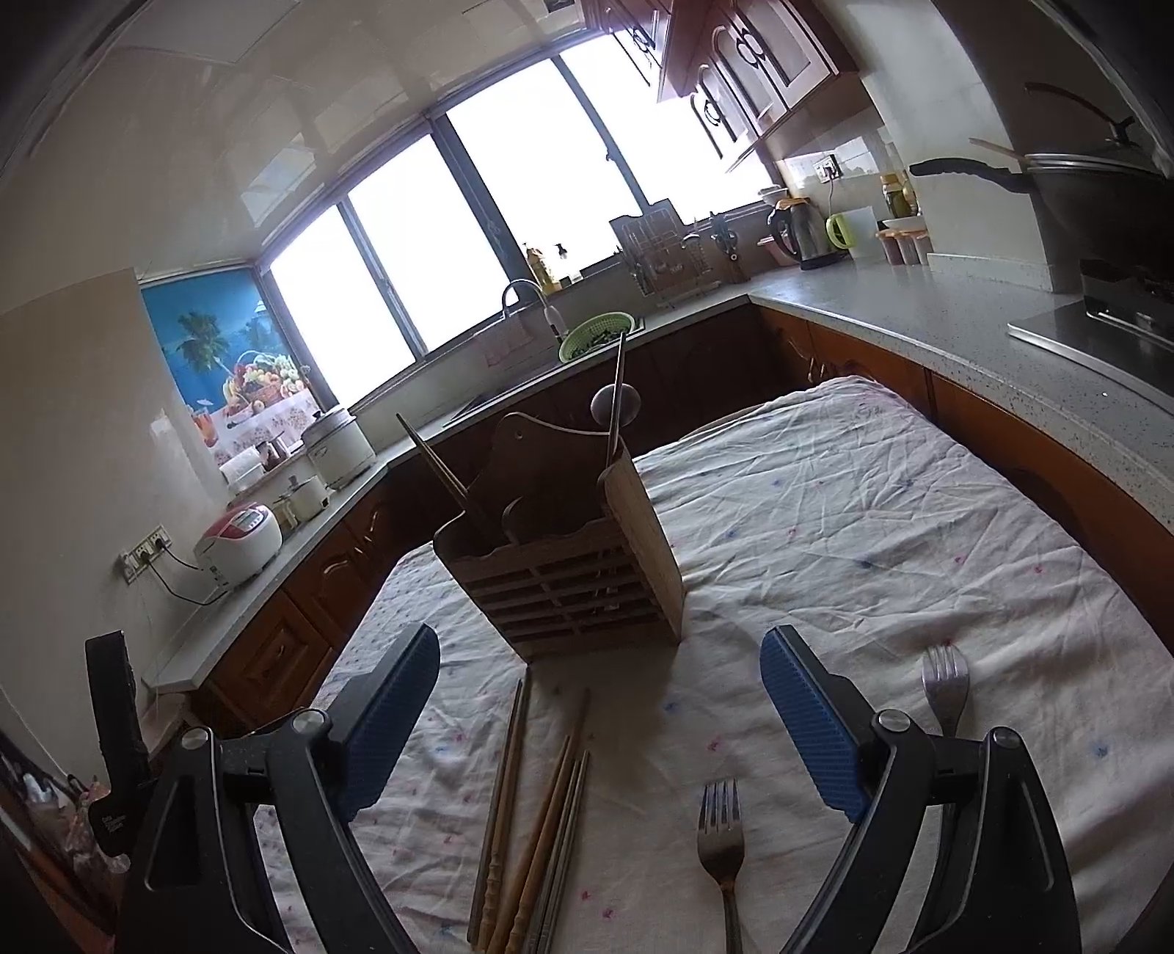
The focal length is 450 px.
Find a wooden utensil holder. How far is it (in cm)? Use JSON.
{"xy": [585, 574], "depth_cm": 30.3}
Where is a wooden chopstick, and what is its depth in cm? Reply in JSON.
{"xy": [491, 842], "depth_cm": 22.3}
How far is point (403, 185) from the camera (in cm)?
172.2
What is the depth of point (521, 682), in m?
0.35
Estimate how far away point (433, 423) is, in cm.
193.8
